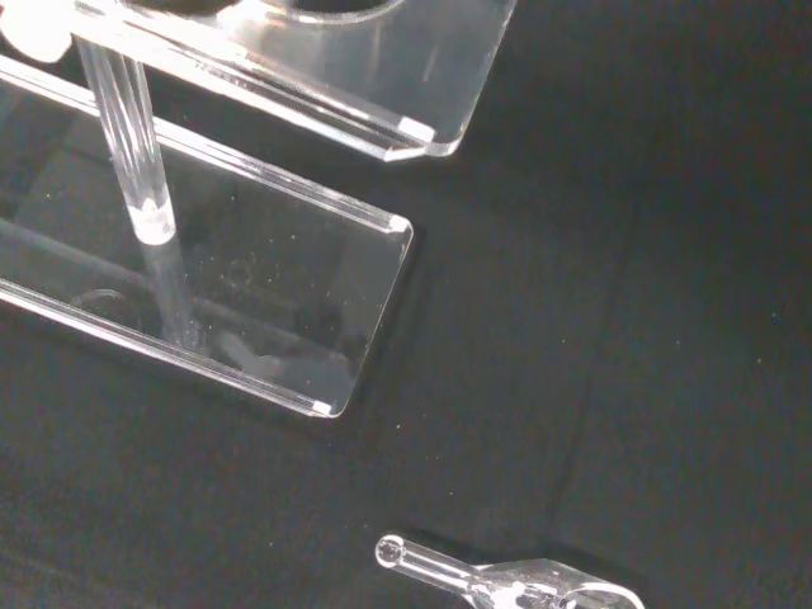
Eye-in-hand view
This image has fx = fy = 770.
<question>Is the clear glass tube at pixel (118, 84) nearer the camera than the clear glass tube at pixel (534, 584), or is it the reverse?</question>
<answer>The clear glass tube at pixel (118, 84)</answer>
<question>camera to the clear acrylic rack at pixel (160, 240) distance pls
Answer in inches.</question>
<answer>About 12.6 inches</answer>
